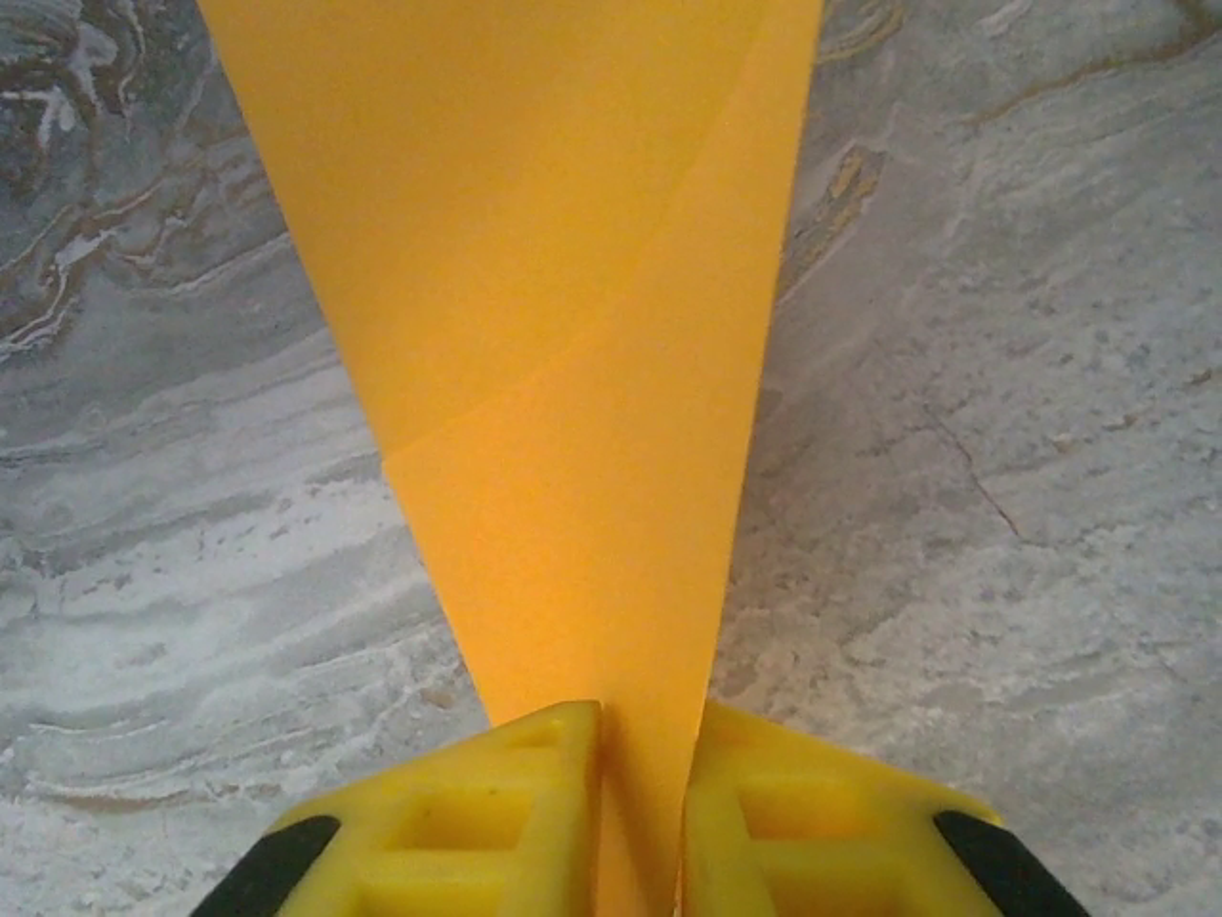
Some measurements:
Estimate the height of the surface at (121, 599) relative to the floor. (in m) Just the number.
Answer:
0.000
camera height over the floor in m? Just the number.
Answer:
0.103
